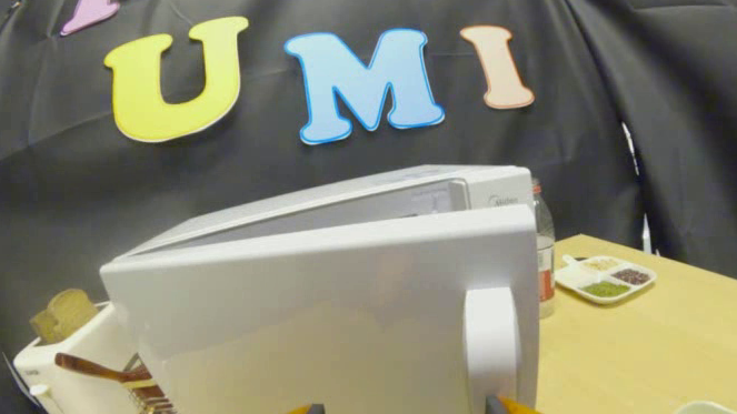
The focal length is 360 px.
**checking depth order, the spot at (121, 295) or the spot at (183, 89) nearer the camera?**
spot at (121, 295)

**Is the spot at (687, 384) nearer the camera than the spot at (159, 207) is?**
Yes.

**Estimate the distance from the camera to the spot at (585, 182). Answer in inches. Just the number.**
37.4

**Calculate the distance from the spot at (159, 207) to the spot at (585, 182). Answer in inches. Just the number.**
44.8

**From the camera, how far is the spot at (290, 59) (inches)? Just the number.**
30.3

**Distance of the spot at (168, 86) from camera < 20 inches?**
No.

**What is the Euclidean distance between the spot at (168, 86) and the spot at (290, 59) (inches)? Just the number.**
11.5

